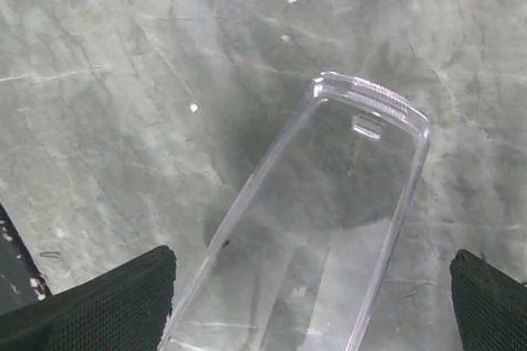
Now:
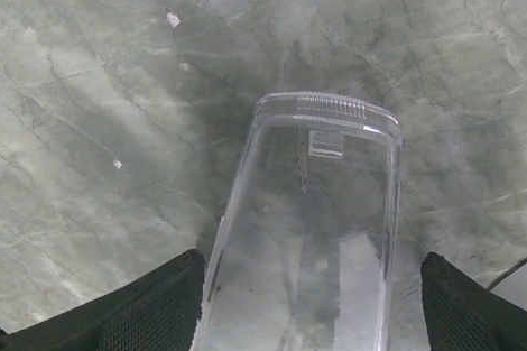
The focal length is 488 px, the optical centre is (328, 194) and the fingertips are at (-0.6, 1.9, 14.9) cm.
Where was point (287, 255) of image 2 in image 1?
[312, 230]
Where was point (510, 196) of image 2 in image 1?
[520, 228]
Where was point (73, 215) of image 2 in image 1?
[134, 143]
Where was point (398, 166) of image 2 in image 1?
[423, 162]
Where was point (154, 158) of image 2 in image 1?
[227, 111]
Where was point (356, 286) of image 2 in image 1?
[362, 274]
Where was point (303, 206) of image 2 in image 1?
[343, 189]
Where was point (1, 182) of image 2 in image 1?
[82, 95]
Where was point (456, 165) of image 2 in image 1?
[484, 187]
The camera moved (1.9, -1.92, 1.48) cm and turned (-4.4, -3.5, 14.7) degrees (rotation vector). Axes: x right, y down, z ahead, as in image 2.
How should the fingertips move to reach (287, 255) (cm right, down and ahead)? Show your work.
Match in image 1: (312, 230)
Lens distortion: small
With the camera's turn undone = (312, 230) rotated by (4.4, 3.5, -14.7) degrees = (346, 192)
Parallax in y = 192 - 255 = -63 px
Pixels from centre = 192 - 194 = -2 px
Depth = (focal length · move down - pixels from centre · move ahead) / parallax = (488 · (-1.92) - (-2) · 1.48) / (-63) = (-936.96 - (-2.96)) / (-63) = -934 / (-63) = 14.8 cm
Right of the camera = (x - centre x) · depth / focal length = (287 - 328) · 14.8 / 488 = -1.2 cm
Down from the camera = (y - centre y) · depth / focal length = (255 - 194) · 14.8 / 488 = 1.9 cm
From the fingertips = (right, down, depth) - fingertips = (-1.2, 1.9, 14.8) - (-0.6, 1.9, 14.9) = (-0.6, 0.0, -0.1) cm
Between the fingers? yes
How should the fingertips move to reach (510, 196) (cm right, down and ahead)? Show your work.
Match in image 1: (520, 228)
Lens distortion: small
With the camera's turn undone = (520, 228) rotated by (4.4, 3.5, -14.7) degrees = (553, 136)
Parallax in y = 136 - 196 = -60 px
Pixels from centre = 136 - 194 = -58 px
Depth = (focal length · move down - pixels from centre · move ahead) / parallax = (488 · (-1.92) - (-58) · 1.48) / (-60) = (-936.96 - (-85.84)) / (-60) = -851.12 / (-60) = 14.2 cm
Right of the camera = (x - centre x) · depth / focal length = (510 - 328) · 14.2 / 488 = 5.3 cm
Down from the camera = (y - centre y) · depth / focal length = (196 - 194) · 14.2 / 488 = 0.1 cm
From the fingertips = (right, down, depth) - fingertips = (5.3, 0.1, 14.2) - (-0.6, 1.9, 14.9) = (5.9, -1.8, -0.7) cm
Between the fingers? no
